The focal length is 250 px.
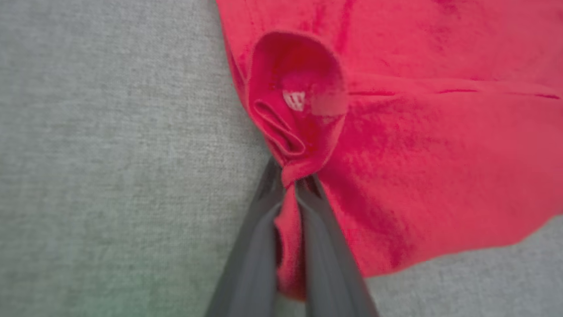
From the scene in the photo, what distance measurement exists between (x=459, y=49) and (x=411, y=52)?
0.114 feet

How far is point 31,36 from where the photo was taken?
0.092 metres

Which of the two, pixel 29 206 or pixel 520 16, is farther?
pixel 520 16

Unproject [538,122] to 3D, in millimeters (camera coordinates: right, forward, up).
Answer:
(141, 121, 19)

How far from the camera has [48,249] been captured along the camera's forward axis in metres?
0.077

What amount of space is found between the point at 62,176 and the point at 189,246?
1.86 inches

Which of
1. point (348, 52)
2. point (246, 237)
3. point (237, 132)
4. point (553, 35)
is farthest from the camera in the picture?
point (553, 35)

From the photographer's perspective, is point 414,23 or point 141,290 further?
point 414,23

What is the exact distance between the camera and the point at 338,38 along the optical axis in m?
0.117

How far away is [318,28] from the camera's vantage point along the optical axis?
11.6cm

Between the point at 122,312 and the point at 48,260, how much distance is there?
0.027 m

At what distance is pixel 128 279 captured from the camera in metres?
0.079

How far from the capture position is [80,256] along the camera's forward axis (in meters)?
0.078

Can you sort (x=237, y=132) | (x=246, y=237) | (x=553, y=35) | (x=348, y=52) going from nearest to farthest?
(x=246, y=237) → (x=237, y=132) → (x=348, y=52) → (x=553, y=35)

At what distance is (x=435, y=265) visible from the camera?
0.320ft

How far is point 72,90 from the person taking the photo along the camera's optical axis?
8.9 cm

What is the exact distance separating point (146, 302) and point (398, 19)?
0.557 ft

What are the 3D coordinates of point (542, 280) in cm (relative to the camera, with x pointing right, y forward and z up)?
(12.5, 10.7, -5.9)

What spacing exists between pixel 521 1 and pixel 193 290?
10.44 inches

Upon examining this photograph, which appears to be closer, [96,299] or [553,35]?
[96,299]

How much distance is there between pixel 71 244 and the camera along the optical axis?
78mm

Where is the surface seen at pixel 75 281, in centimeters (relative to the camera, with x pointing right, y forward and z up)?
(-6.2, 7.6, -3.7)
